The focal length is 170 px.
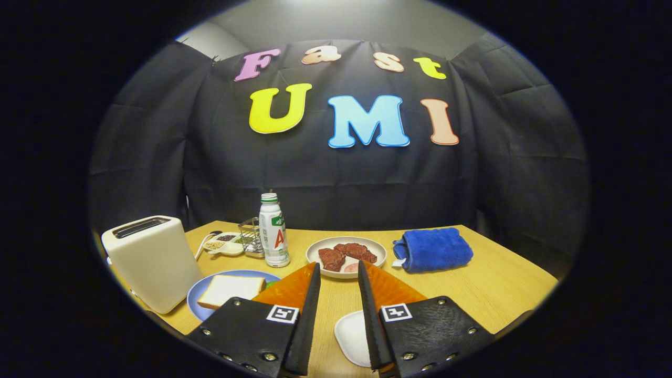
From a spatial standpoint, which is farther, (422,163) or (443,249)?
(422,163)

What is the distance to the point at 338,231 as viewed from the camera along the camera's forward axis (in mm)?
721

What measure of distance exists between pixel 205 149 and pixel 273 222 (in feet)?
2.339

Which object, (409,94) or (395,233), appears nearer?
(395,233)

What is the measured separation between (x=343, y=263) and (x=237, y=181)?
2.039 ft

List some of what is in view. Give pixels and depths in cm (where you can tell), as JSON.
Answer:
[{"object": "small white tray", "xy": [350, 336]}, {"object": "metal rack", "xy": [251, 235], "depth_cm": 40.4}, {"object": "white bottle", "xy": [274, 231], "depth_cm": 35.4}, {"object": "blue plate", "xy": [194, 297]}, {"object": "cream toaster", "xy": [153, 263]}, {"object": "divided seasoning dish", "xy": [226, 243], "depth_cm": 43.1}]

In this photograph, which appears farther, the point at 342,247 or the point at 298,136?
the point at 298,136

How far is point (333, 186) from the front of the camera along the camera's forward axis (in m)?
0.703

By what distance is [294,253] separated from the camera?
1.499 feet

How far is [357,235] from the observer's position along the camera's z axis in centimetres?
60.8

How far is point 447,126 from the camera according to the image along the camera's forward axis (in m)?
0.675

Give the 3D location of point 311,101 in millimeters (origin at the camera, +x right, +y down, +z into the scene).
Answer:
(-135, -504, 678)

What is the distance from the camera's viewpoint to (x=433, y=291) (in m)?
0.250

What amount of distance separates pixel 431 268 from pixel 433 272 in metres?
0.030

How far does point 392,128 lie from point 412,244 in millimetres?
569

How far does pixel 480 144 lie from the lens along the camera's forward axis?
25.76 inches

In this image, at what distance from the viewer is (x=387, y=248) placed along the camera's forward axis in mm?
487

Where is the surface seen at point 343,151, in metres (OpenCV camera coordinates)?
(0.010, -0.211, 0.692)
